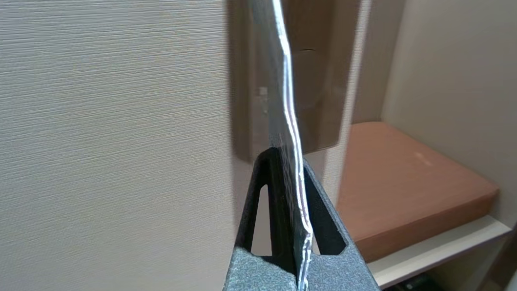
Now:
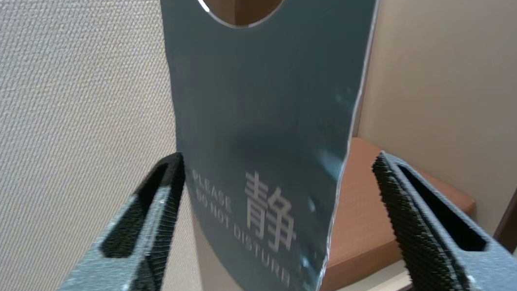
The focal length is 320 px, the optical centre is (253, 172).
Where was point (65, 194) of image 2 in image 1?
[122, 139]
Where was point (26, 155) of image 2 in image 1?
[92, 99]
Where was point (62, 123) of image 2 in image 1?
[124, 71]
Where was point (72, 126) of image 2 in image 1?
[132, 74]
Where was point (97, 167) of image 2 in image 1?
[151, 116]
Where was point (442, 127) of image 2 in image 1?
[469, 112]
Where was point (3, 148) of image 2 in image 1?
[73, 91]
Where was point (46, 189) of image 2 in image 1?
[107, 133]
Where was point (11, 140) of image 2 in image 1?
[81, 84]
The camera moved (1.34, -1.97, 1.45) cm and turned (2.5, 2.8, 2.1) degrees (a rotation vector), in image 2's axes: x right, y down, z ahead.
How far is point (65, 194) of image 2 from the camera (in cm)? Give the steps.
Match in image 1: (122, 139)
Lens distortion: small
Corrected for the turn = (122, 139) rotated by (-2.5, -2.8, -2.1) degrees = (103, 158)
Shift in x = 103 - 65 = 38 px
Pixels from centre = 103 - 253 = -150 px
Depth = (focal length * move right - pixels from centre * move ahead) / shift = (320 * 1.34 - (-150) * 1.45) / 38 = (428.8 - (-217.5)) / 38 = 646.3 / 38 = 17.0 cm
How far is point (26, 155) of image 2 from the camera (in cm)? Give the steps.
Match in image 1: (92, 99)
Lens distortion: small
Corrected for the turn = (92, 99) rotated by (-2.5, -2.8, -2.1) degrees = (71, 118)
Shift in x = 71 - 26 = 45 px
Pixels from centre = 71 - 253 = -182 px
Depth = (focal length * move right - pixels from centre * move ahead) / shift = (320 * 1.34 - (-182) * 1.45) / 45 = (428.8 - (-263.9)) / 45 = 692.7 / 45 = 15.4 cm
